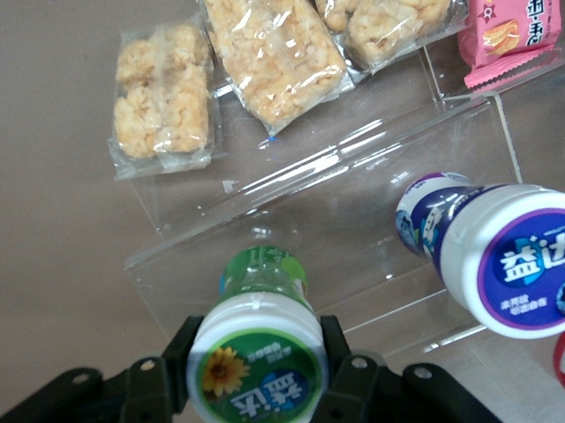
### What's the camera's distance to the green gum @ [261, 338]?
119 mm.

### Range to the snack bags @ [163, 110]?
218 mm.

### What distance is the spot at pixel [545, 167] from the camera at?
280 mm.

